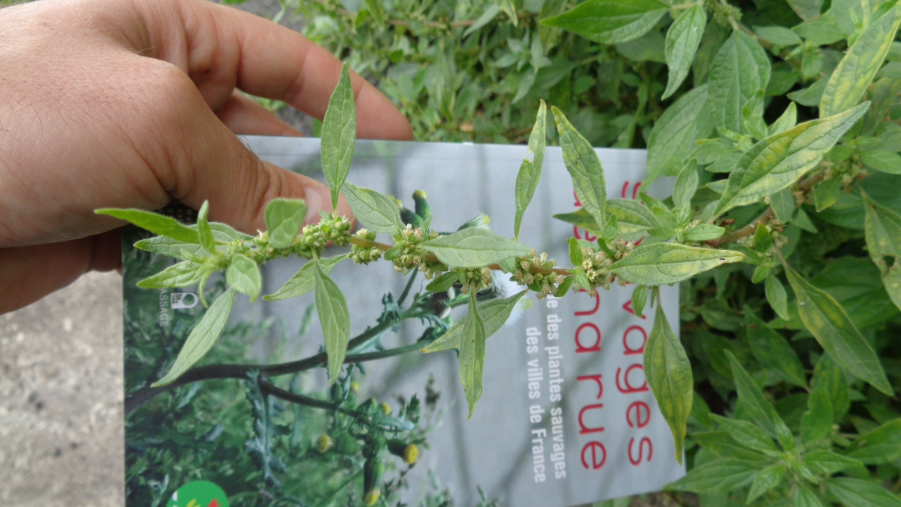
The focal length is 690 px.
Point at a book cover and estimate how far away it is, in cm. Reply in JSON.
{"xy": [397, 389], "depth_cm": 23.4}
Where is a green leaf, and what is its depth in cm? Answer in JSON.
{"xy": [669, 378], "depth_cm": 18.2}
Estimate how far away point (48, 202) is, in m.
0.179
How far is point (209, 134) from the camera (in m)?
0.188
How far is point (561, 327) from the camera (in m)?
0.247
